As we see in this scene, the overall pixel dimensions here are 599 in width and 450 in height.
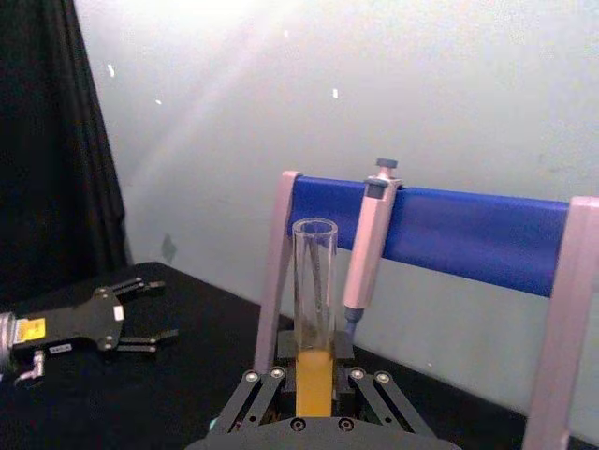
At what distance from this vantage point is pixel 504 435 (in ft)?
1.279

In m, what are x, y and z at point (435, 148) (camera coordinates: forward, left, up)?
(0.414, -0.156, 0.086)

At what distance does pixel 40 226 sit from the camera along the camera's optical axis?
0.884m

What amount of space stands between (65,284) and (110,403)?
613 mm

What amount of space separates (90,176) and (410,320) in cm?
83.1

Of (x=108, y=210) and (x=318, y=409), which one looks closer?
(x=318, y=409)

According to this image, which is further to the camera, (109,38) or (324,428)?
(109,38)

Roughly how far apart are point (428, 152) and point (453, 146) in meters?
0.029

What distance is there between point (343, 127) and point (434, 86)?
0.415 feet

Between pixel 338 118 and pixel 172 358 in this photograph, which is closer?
pixel 338 118

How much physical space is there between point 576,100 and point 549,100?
0.020 m

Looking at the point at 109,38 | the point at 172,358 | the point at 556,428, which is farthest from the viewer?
the point at 109,38

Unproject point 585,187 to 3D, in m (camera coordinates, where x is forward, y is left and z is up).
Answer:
(0.333, -0.263, 0.034)

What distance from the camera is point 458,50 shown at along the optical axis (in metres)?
0.373

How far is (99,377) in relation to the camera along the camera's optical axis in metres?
0.495

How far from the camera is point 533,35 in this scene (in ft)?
1.084

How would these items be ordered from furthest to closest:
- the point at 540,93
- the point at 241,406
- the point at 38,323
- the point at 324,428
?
the point at 38,323 → the point at 540,93 → the point at 241,406 → the point at 324,428

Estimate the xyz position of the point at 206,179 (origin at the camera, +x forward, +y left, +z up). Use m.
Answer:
(0.710, 0.175, 0.088)

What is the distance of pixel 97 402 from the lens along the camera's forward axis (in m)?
0.451

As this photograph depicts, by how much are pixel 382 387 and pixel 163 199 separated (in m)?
0.786

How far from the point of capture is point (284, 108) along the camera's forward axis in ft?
1.781

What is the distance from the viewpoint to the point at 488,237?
28.5 cm

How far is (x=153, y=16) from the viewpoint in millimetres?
691
